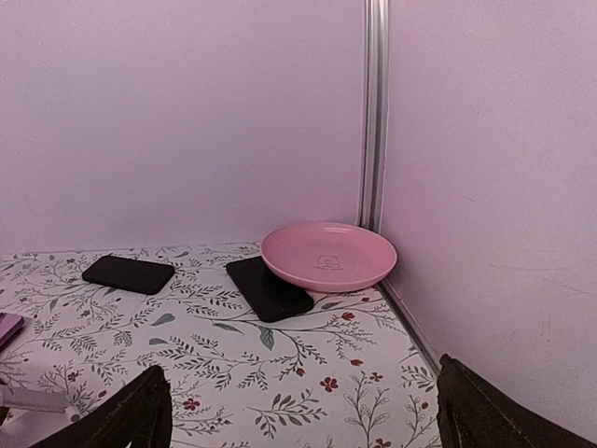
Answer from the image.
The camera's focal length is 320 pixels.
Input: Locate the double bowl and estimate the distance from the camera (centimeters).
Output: Not in frame
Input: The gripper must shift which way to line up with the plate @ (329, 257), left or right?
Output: right
